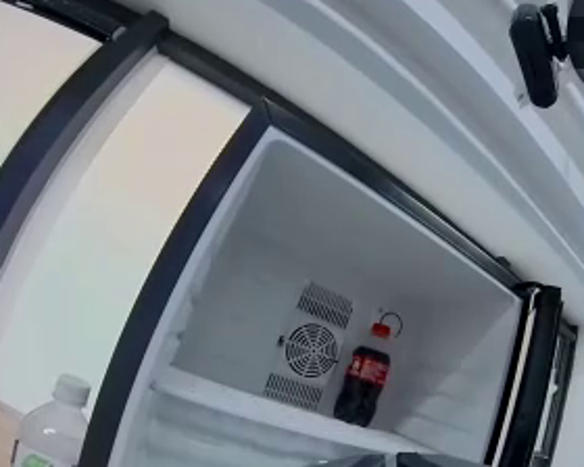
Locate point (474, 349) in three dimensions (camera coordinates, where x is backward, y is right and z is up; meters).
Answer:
(-0.360, 0.246, -0.157)

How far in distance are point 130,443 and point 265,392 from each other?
9.02 inches

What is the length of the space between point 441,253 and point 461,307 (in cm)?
14.7

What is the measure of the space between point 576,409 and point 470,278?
182.5cm

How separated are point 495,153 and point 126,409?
1262 millimetres

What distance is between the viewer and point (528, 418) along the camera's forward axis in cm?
25.4

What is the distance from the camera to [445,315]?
443 millimetres

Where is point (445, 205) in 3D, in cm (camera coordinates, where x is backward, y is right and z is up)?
(-116.2, 60.1, 12.9)

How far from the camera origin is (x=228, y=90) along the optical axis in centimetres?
107.7

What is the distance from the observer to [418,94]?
92.4 centimetres

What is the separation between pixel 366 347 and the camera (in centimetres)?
47.0

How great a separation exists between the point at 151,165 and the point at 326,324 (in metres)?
0.727

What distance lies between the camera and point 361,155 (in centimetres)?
114.0

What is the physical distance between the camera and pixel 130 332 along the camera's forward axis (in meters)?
0.216

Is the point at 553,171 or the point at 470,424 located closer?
the point at 470,424

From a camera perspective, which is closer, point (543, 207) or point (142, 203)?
point (142, 203)

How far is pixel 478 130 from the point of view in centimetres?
99.9

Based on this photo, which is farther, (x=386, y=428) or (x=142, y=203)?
(x=142, y=203)

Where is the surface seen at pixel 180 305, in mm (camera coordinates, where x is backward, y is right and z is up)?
(-242, -87, -53)

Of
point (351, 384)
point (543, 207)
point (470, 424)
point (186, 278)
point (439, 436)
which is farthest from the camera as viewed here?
point (543, 207)

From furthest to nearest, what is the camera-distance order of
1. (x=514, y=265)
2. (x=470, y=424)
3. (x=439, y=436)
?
(x=514, y=265), (x=439, y=436), (x=470, y=424)

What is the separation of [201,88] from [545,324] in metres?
1.142

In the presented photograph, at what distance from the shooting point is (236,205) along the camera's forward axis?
28.4 cm
